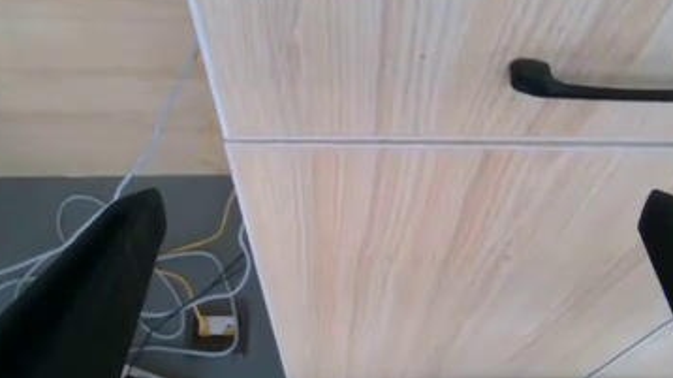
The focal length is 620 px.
Q1. Is the drawers at x=514, y=15 more distant from the camera than 20 cm? Yes or no?
A1. yes

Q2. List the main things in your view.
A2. Wood-grain cabinet, black handle, cables, grey surface, gripper fingers

Q3. Which one is deeper in the image, pixel x=267, y=61 or pixel x=126, y=140?
A3. pixel x=126, y=140

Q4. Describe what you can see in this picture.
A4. I see the front of a pale wood-grain cabinet with a black handle, with tangled cables on a grey surface to its left and dark gripper fingers at the edges.

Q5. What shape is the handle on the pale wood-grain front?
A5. It is a long, slim bar with a thicker, rounded end.

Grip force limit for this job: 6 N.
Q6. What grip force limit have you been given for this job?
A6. 6 N

